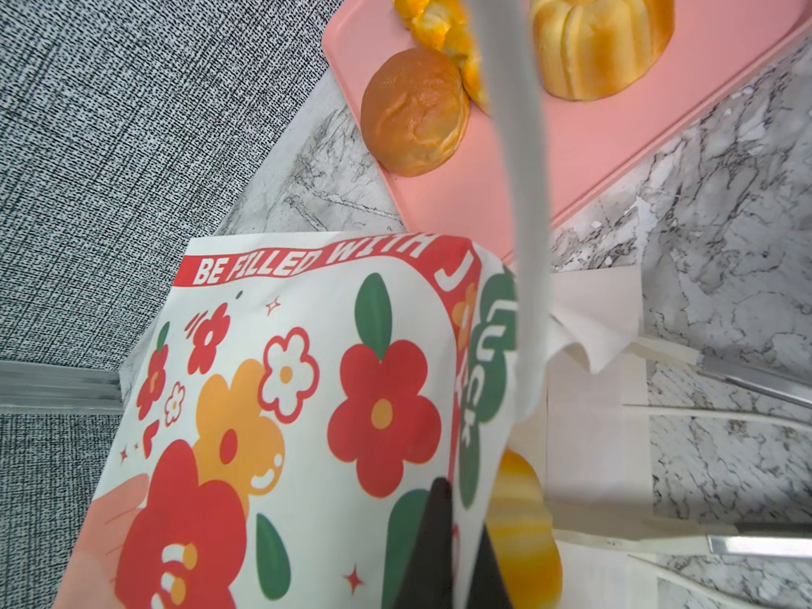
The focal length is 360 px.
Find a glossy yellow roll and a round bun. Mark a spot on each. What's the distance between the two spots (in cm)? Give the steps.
Glossy yellow roll: at (601, 1), depth ≈ 20.4 cm
Round bun: at (413, 101), depth ≈ 26.3 cm
Difference across the image ≈ 11.4 cm
Depth difference = 26.3 − 20.4 = 5.9 cm
Straight-line distance = √(difference across the image² + depth difference²) = √(11.4² + 5.9²) = 12.8 cm
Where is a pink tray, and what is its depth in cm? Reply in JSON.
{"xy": [749, 4], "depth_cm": 21.0}
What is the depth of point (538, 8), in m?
0.226
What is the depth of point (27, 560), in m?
0.361
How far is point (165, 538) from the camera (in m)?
0.162
